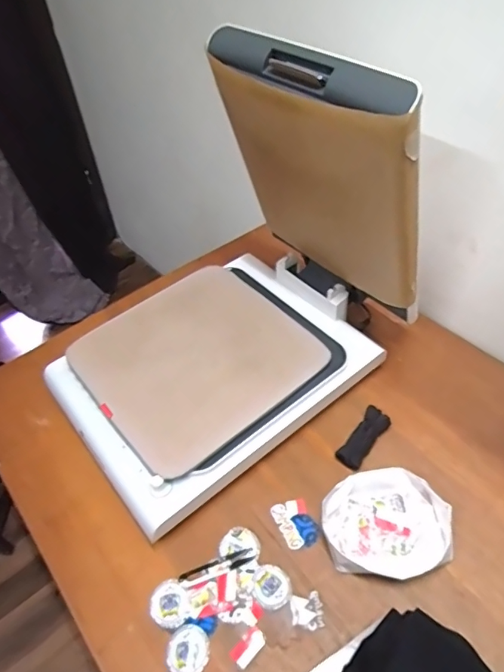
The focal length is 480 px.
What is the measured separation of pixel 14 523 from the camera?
5.417 feet

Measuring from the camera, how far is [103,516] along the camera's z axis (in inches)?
32.44

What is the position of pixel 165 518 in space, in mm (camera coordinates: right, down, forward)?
(-136, 289, 754)

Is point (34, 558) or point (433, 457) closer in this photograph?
point (433, 457)

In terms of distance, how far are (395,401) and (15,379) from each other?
32.42 inches

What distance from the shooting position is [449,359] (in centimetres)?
104.3

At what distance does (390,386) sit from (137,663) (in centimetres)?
64.5

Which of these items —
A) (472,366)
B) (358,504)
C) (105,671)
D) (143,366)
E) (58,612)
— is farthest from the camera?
(58,612)

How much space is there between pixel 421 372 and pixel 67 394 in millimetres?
724

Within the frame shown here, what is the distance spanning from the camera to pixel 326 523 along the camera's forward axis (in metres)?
0.765

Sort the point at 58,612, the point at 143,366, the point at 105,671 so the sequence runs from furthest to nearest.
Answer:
the point at 58,612 → the point at 143,366 → the point at 105,671

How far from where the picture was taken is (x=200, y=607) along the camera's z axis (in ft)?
2.384

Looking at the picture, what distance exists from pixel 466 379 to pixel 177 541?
663 millimetres

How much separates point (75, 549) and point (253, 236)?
0.859m

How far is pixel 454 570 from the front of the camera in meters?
0.735

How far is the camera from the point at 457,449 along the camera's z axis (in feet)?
2.930

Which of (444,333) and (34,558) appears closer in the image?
(444,333)

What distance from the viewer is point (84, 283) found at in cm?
242.1

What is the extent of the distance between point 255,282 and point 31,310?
1620 mm

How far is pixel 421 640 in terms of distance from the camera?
569 millimetres

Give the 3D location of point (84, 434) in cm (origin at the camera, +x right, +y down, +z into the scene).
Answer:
(-31.2, 18.4, 89.2)

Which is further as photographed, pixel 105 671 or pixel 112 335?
pixel 112 335

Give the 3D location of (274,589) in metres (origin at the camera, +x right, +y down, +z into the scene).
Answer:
(0.034, 0.389, 0.732)
